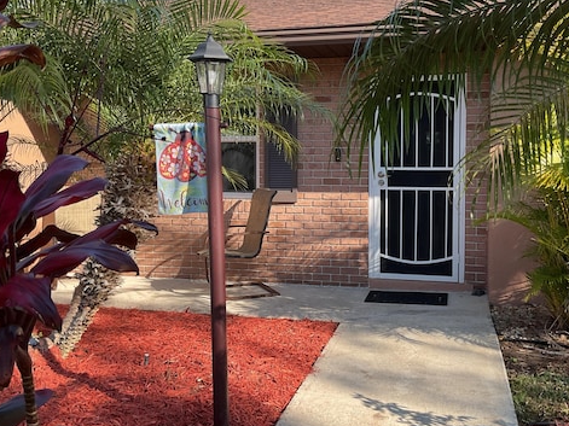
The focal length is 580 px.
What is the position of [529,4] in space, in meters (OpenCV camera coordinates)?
(1.28, -1.09, 3.00)

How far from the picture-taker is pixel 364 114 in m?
3.52

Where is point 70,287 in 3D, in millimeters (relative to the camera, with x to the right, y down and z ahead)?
(-2807, 979, 7729)

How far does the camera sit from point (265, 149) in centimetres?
762

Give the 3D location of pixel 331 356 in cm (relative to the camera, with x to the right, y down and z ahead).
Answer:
(38, 116, 477)

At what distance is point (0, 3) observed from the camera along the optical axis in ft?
6.18

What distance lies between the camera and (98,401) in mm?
3823

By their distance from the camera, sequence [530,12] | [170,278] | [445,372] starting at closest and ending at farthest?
1. [530,12]
2. [445,372]
3. [170,278]

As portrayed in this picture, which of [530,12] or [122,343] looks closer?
[530,12]

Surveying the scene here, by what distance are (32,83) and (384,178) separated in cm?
421

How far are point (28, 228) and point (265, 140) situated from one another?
232 inches

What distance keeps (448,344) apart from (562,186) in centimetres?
163

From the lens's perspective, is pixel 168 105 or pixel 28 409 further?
pixel 168 105

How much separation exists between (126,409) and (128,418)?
0.45 feet

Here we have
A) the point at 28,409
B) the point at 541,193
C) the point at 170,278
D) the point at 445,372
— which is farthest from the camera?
the point at 170,278

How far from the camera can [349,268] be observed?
23.9 ft

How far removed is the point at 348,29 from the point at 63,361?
431 centimetres

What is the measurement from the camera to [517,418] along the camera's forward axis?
3.60m

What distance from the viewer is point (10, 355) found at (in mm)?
1511

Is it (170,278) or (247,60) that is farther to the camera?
(170,278)

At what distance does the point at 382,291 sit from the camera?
23.1 ft

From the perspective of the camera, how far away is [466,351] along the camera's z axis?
484 centimetres

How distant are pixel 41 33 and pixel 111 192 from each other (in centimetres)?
135
